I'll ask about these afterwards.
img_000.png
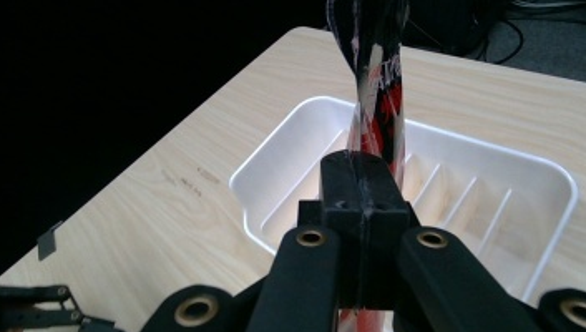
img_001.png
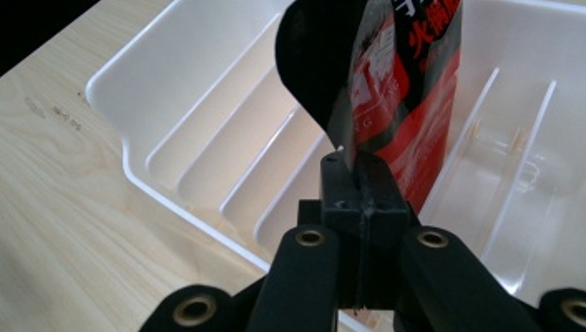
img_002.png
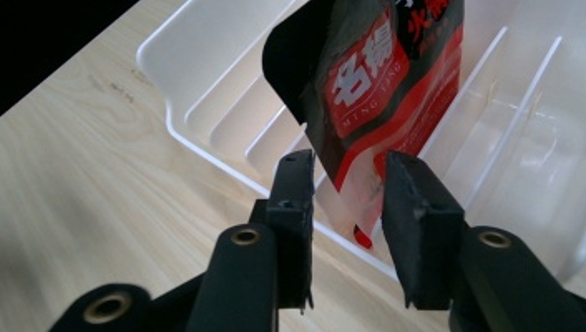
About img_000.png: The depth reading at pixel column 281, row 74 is 0.562 meters.
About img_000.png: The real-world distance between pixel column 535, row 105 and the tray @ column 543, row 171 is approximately 0.172 meters.
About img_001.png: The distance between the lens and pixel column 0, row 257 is 0.265 meters.
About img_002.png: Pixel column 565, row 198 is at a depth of 0.174 meters.
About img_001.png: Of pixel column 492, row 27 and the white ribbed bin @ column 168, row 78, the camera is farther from the white ribbed bin @ column 168, row 78.
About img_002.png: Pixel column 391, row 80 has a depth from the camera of 0.132 meters.
